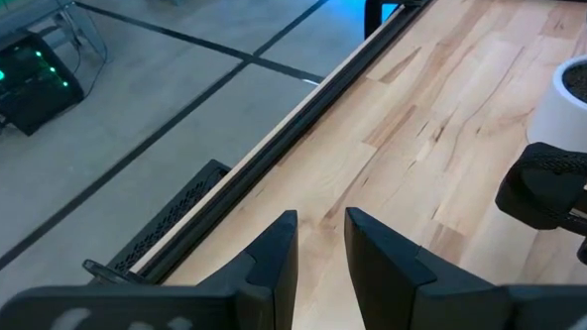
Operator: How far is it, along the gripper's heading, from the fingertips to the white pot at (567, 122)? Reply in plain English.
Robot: The axial distance from the jaws to the white pot at (567, 122) is 19.8 cm.
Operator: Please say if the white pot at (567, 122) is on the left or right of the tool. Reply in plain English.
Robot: From the hand's current position, the white pot at (567, 122) is to the right.
